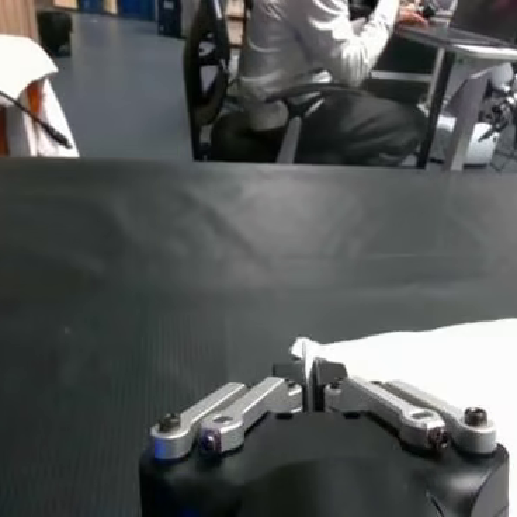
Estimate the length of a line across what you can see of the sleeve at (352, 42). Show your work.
Real size ≈ 23.8 cm
Edges: (302, 42), (385, 42)
Size in the image = 385 - 302 = 83 px
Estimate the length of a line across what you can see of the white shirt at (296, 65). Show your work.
Real size ≈ 41.8 cm
Edges: (239, 65), (374, 65)
Size in the image = 374 - 239 = 135 px
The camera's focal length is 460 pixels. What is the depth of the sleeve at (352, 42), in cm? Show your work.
Distance = focal length × real size / size in the image = 460 × 23.8 / 83 = 131.9 cm
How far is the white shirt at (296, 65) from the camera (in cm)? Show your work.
Distance = focal length × real size / size in the image = 460 × 41.8 / 135 = 142.4 cm
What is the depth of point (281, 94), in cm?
136.0
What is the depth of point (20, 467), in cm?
18.5
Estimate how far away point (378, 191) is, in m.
0.421
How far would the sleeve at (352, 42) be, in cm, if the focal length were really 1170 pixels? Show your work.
Distance = focal length × real size / size in the image = 1170 × 23.8 / 83 = 335.5 cm
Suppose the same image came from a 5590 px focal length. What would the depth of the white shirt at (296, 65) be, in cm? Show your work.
Distance = focal length × real size / size in the image = 5590 × 41.8 / 135 = 1730.8 cm
